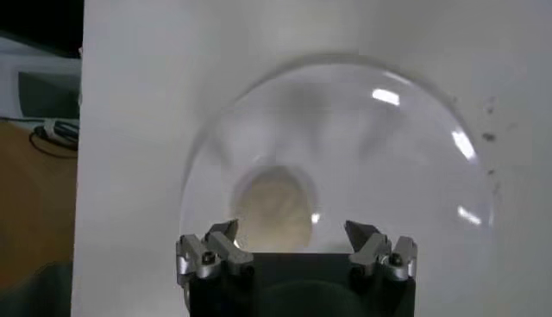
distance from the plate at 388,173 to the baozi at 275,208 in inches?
5.0

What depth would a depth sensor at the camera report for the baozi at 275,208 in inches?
11.7

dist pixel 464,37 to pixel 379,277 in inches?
11.7

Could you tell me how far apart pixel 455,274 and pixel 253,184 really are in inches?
9.6

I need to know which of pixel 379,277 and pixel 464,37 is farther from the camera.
pixel 464,37

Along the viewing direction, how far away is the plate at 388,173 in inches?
11.9

